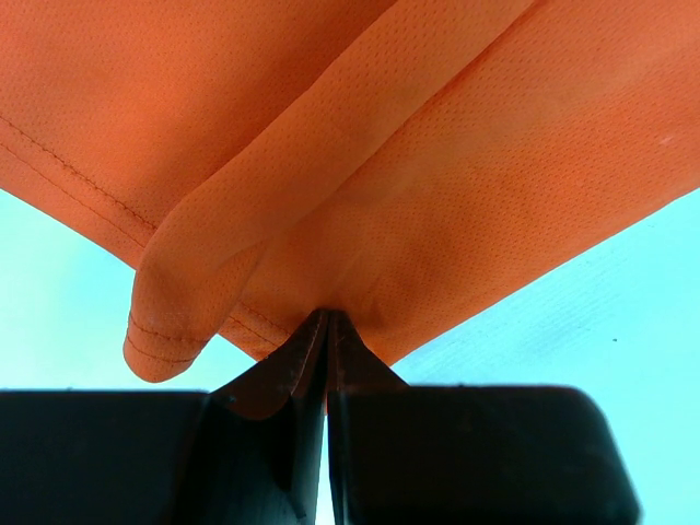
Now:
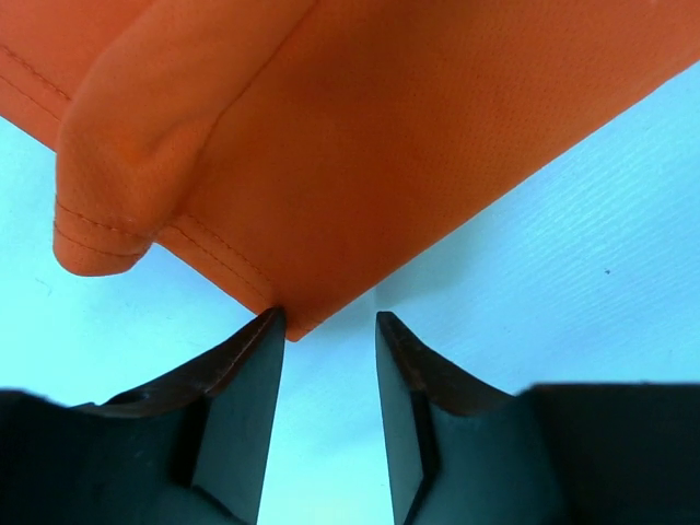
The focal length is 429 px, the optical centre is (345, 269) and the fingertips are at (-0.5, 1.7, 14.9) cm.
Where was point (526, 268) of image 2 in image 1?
[542, 338]
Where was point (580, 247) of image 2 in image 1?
[591, 320]
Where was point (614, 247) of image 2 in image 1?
[621, 320]
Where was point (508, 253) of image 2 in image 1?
[526, 326]
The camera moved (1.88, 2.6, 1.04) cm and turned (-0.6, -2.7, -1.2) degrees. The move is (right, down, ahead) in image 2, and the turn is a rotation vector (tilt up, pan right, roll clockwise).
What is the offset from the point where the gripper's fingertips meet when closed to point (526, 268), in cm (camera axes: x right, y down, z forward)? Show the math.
Match in image 1: (542, 338)
Lens distortion: small
Without the rotation = (542, 338) rotated by (0.6, 2.7, 1.2) degrees = (565, 339)
Shift in y = 339 - 268 = 71 px
Pixels from centre = 339 - 269 = 70 px
Depth = (focal length · move down - pixels from centre · move ahead) / shift = (429 · 2.6 - 70 · 1.04) / 71 = (1115.4 - 72.8) / 71 = 1042.6 / 71 = 14.7 cm
Right of the camera = (x - centre x) · depth / focal length = (526 - 345) · 14.7 / 429 = 6.2 cm
Down from the camera = (y - centre y) · depth / focal length = (268 - 269) · 14.7 / 429 = 0.0 cm
From the fingertips = (right, down, depth) - fingertips = (6.2, 0.0, 14.7) - (-0.5, 1.7, 14.9) = (6.7, -1.7, -0.2) cm
Would closing now pinch that exact spot? no
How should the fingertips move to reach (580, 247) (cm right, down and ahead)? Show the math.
Match in image 1: (591, 320)
Lens distortion: small
Without the rotation = (591, 320) rotated by (0.6, 2.7, 1.2) degrees = (617, 322)
Shift in y = 322 - 247 = 75 px
Pixels from centre = 322 - 269 = 53 px
Depth = (focal length · move down - pixels from centre · move ahead) / shift = (429 · 2.6 - 53 · 1.04) / 75 = (1115.4 - 55.12) / 75 = 1060.28 / 75 = 14.1 cm
Right of the camera = (x - centre x) · depth / focal length = (580 - 345) · 14.1 / 429 = 7.7 cm
Down from the camera = (y - centre y) · depth / focal length = (247 - 269) · 14.1 / 429 = -0.7 cm
From the fingertips = (right, down, depth) - fingertips = (7.7, -0.7, 14.1) - (-0.5, 1.7, 14.9) = (8.2, -2.4, -0.8) cm
Would closing now pinch that exact spot? no
